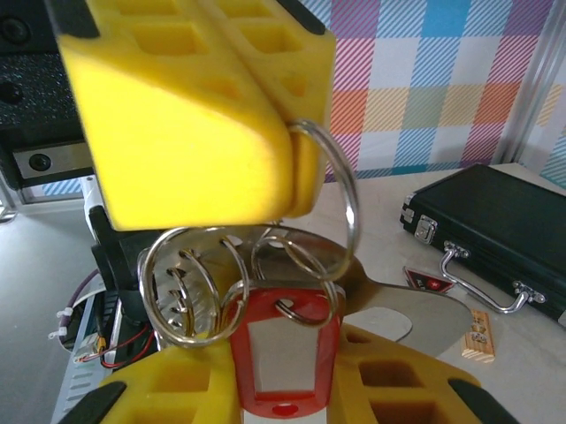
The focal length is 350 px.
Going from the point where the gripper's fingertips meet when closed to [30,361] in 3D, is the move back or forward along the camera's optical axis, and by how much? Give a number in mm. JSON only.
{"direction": "forward", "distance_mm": 267}

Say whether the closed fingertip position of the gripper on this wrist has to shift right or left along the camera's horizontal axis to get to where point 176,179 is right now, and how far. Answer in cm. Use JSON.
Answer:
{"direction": "left", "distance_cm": 1.7}

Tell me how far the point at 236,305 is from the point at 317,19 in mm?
63

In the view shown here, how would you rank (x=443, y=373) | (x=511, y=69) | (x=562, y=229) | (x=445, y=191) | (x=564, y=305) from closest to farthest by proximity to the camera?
1. (x=443, y=373)
2. (x=564, y=305)
3. (x=562, y=229)
4. (x=445, y=191)
5. (x=511, y=69)

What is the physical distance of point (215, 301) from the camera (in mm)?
76

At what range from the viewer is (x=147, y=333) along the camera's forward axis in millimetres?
377

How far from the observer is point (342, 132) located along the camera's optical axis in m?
0.697

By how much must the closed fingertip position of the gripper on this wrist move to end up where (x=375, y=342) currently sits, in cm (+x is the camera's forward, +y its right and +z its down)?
(-1.5, 2.0, -0.6)

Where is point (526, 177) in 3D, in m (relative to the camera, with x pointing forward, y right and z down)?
(0.729, 0.525, -0.077)

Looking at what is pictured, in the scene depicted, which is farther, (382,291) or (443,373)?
(382,291)

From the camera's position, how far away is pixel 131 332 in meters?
0.379

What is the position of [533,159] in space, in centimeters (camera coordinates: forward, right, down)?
(76.5, 56.6, -12.0)

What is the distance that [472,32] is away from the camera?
0.643 m

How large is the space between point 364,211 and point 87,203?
1.398 feet

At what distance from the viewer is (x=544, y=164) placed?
0.741 meters

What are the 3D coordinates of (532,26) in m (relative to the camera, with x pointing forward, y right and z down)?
(0.666, 0.491, -0.360)

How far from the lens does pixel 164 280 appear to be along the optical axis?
7.8cm

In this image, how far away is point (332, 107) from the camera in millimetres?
662

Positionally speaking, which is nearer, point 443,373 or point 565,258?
point 443,373

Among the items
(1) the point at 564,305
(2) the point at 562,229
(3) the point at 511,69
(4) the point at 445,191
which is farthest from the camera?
(3) the point at 511,69

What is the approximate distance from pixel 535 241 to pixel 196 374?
19.38 inches

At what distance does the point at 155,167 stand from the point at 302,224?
0.515m

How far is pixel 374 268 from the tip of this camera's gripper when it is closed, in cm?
41.3

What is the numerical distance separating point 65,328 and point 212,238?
1.335 feet

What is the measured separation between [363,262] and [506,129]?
56.3 cm

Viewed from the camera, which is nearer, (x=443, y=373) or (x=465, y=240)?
(x=443, y=373)

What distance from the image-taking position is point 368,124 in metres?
0.699
